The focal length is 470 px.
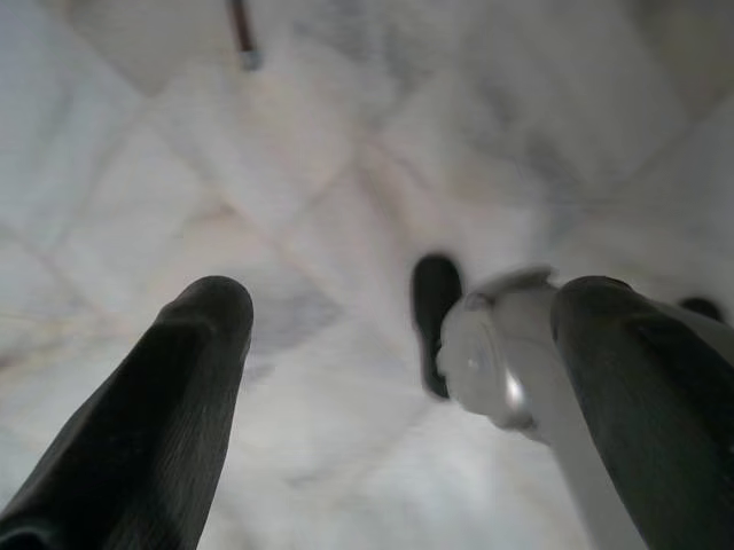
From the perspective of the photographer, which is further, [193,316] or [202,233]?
[202,233]

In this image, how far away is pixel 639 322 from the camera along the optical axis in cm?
7.7

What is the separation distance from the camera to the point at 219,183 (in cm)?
60.9

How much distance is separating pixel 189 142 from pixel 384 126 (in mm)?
257

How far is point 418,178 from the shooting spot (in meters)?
0.59

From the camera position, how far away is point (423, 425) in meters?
0.61

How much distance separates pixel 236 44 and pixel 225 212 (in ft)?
0.71

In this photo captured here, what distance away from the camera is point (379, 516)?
0.62 meters

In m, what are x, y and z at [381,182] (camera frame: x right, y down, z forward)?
(0.012, -0.114, 0.595)

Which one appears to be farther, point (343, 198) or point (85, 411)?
point (343, 198)

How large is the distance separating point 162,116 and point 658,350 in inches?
26.12

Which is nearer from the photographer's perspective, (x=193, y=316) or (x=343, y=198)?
(x=193, y=316)

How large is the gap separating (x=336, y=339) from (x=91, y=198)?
0.39 meters

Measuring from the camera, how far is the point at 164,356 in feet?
0.22

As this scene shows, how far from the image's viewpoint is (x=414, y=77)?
0.58 meters

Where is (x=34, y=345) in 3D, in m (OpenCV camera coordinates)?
(-0.472, 0.104, 0.643)

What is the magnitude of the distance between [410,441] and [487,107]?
1.448 feet

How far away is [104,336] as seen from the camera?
2.084 ft

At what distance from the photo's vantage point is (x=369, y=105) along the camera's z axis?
1.931 feet

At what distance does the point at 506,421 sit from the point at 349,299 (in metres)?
0.38

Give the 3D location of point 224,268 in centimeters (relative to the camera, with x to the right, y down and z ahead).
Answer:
(-19.6, -0.4, 61.6)
